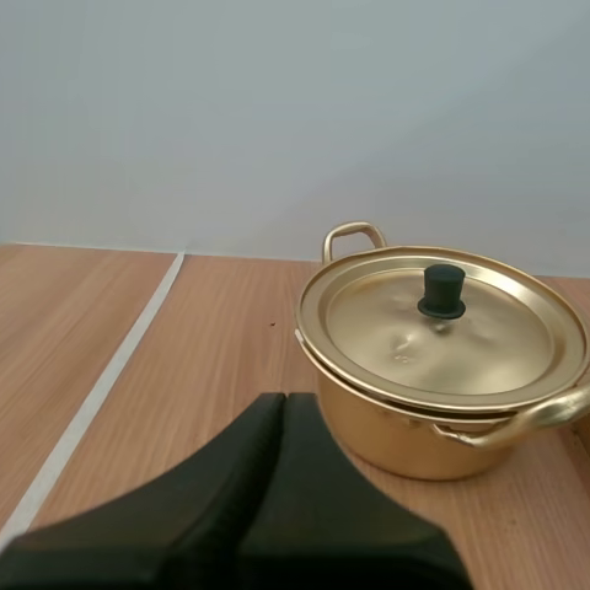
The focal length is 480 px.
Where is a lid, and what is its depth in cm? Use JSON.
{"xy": [435, 328], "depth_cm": 26.8}
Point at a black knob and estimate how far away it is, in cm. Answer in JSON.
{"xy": [444, 279], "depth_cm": 26.8}
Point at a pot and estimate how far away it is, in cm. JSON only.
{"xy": [446, 355], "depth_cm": 25.3}
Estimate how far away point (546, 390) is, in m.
0.229
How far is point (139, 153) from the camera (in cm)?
44.0
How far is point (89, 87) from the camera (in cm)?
40.9
